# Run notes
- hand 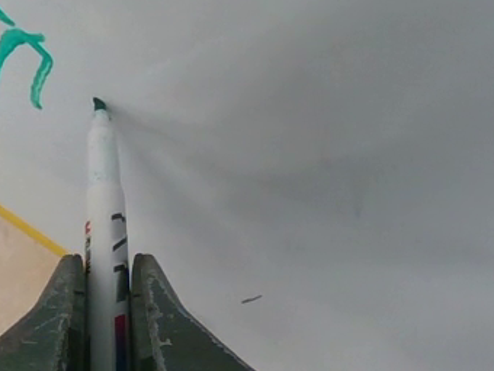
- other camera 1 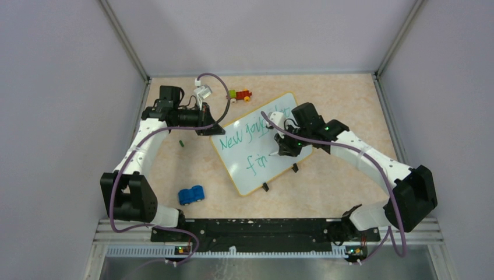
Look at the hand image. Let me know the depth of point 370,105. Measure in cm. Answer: 14.6 centimeters.
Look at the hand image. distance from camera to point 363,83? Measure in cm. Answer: 14.3 centimeters.
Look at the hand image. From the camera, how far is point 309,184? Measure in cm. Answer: 17.2 centimeters.
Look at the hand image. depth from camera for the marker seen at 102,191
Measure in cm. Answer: 15.0 centimeters.
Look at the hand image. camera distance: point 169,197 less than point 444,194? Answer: Nope.
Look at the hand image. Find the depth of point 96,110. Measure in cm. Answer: 17.7 centimeters.
